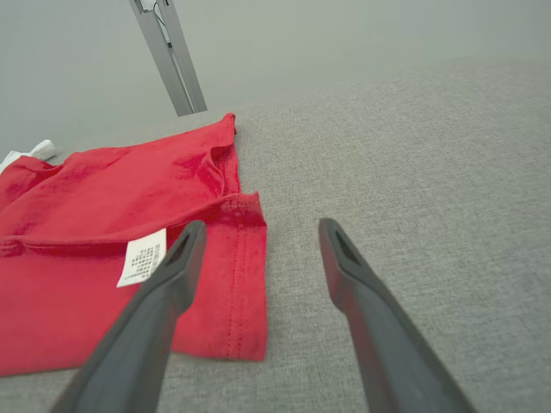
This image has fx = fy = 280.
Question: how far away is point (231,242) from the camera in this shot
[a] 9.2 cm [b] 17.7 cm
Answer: b

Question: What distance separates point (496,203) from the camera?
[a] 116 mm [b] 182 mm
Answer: b

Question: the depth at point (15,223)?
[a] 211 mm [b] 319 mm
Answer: a

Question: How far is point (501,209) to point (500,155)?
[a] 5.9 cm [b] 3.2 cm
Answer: a

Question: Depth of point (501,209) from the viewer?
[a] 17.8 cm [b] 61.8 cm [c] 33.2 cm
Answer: a

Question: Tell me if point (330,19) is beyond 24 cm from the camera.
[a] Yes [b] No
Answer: a

